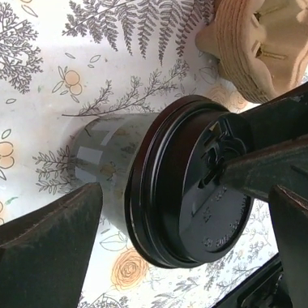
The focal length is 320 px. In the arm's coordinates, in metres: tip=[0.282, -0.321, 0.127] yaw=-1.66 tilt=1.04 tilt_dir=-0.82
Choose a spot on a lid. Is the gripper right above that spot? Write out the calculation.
Lid: at (186, 216)
Where the gripper would land: (185, 192)
Offset right in the image ≈ -0.002 m
Offset up in the image ≈ -0.010 m
Image right, in the arm's axes = (cos(yaw), sin(yaw)) = (cos(-1.66), sin(-1.66)) = (-0.089, -0.996)
Image up, in the arm's axes = (-sin(yaw), cos(yaw)) = (0.996, -0.089)
Move = offset right × image right + offset up × image up = -0.002 × (-0.089, -0.996) + (-0.010) × (0.996, -0.089) = (-0.010, 0.003) m
Goal = tip + move = (0.282, -0.321) + (-0.010, 0.003) = (0.272, -0.318) m
Distance to move = √((-0.010)² + 0.003²) = 0.010 m
Lined up (within 0.02 m)? 0.010 < 0.02, so yes
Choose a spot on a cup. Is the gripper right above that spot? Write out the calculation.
Cup: at (101, 151)
Where the gripper would land: (185, 192)
Offset right in the image ≈ -0.002 m
Offset up in the image ≈ 0.012 m
Image right, in the arm's axes = (cos(yaw), sin(yaw)) = (cos(-1.66), sin(-1.66)) = (-0.089, -0.996)
Image up, in the arm's axes = (-sin(yaw), cos(yaw)) = (0.996, -0.089)
Move = offset right × image right + offset up × image up = -0.002 × (-0.089, -0.996) + 0.012 × (0.996, -0.089) = (0.012, 0.001) m
Goal = tip + move = (0.282, -0.321) + (0.012, 0.001) = (0.294, -0.320) m
Distance to move = √(0.012² + 0.001²) = 0.012 m
Lined up (within 0.02 m)? 0.012 < 0.02, so yes
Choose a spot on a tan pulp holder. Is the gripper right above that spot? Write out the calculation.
Tan pulp holder: at (268, 25)
Where the gripper would land: (185, 192)
Offset right in the image ≈ 0.181 m
Offset up in the image ≈ 0.111 m
Image right, in the arm's axes = (cos(yaw), sin(yaw)) = (cos(-1.66), sin(-1.66)) = (-0.089, -0.996)
Image up, in the arm's axes = (-sin(yaw), cos(yaw)) = (0.996, -0.089)
Move = offset right × image right + offset up × image up = 0.181 × (-0.089, -0.996) + 0.111 × (0.996, -0.089) = (0.094, -0.190) m
Goal = tip + move = (0.282, -0.321) + (0.094, -0.190) = (0.376, -0.511) m
Distance to move = √(0.094² + (-0.190)²) = 0.212 m
Lined up (within 0.02 m)? 0.212 ≥ 0.02, so no
